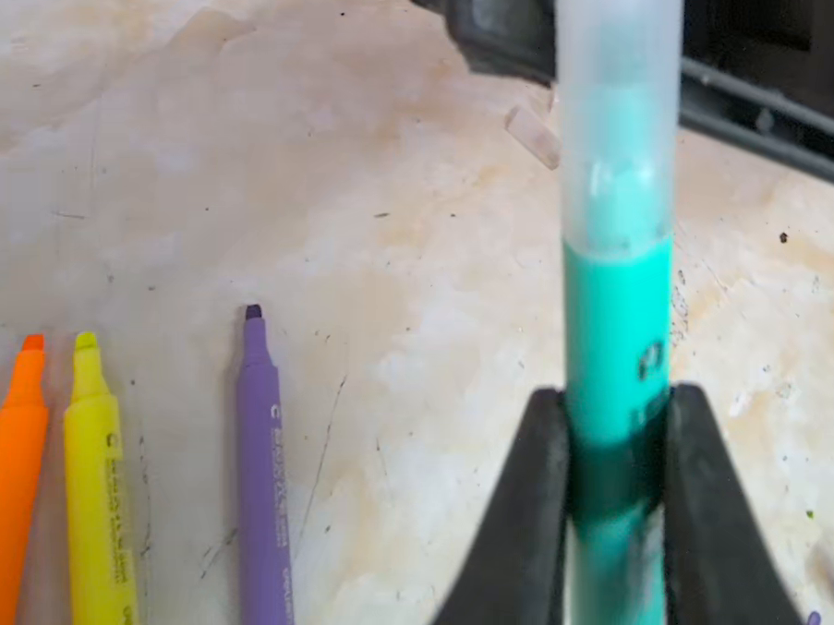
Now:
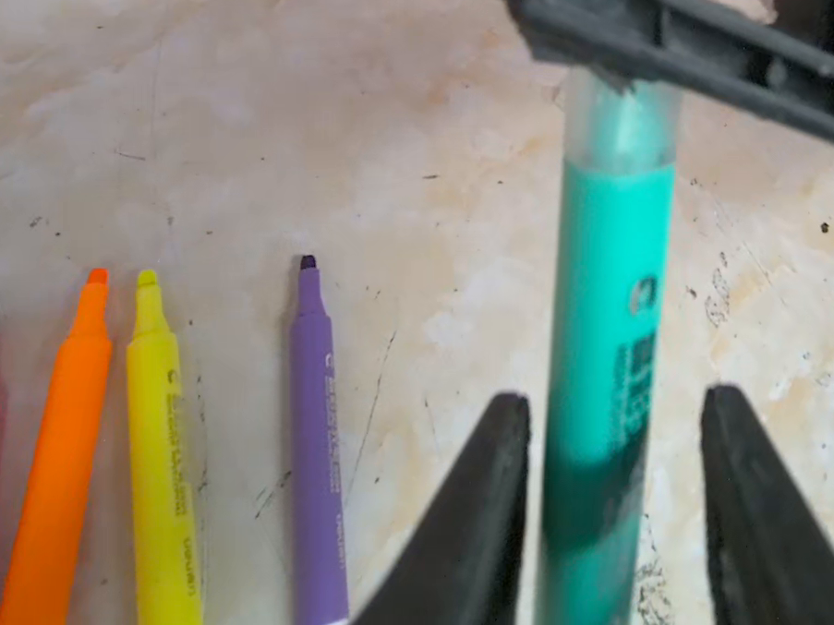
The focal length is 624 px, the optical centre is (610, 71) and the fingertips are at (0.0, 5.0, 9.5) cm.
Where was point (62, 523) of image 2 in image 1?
out of view
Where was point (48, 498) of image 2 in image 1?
out of view
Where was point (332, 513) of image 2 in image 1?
[279, 568]
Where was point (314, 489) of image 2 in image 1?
[260, 545]
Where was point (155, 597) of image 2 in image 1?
out of view
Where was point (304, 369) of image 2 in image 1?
[249, 422]
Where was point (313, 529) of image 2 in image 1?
[259, 586]
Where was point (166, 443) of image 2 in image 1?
[106, 509]
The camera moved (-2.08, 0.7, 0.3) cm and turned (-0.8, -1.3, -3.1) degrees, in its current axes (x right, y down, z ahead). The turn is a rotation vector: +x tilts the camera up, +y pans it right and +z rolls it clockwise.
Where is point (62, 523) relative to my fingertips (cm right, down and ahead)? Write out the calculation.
Match in image 1: out of view, so can't triangulate
Depth by eye ≈ 18.9 cm
Right of the camera ≈ -16.7 cm
Down from the camera ≈ 12.9 cm
From the fingertips = (right, down, depth) − fingertips = (-16.7, 12.9, 18.9) − (0.0, 5.0, 9.5) = (-16.7, 7.9, 9.4) cm
Would closing now pinch that exact spot? no
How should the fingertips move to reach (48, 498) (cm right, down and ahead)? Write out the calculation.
Match in image 1: out of view, so can't triangulate
Depth by eye ≈ 18.9 cm
Right of the camera ≈ -17.1 cm
Down from the camera ≈ 12.2 cm
From the fingertips = (right, down, depth) − fingertips = (-17.1, 12.2, 18.9) − (0.0, 5.0, 9.5) = (-17.1, 7.2, 9.4) cm
Would closing now pinch that exact spot? no
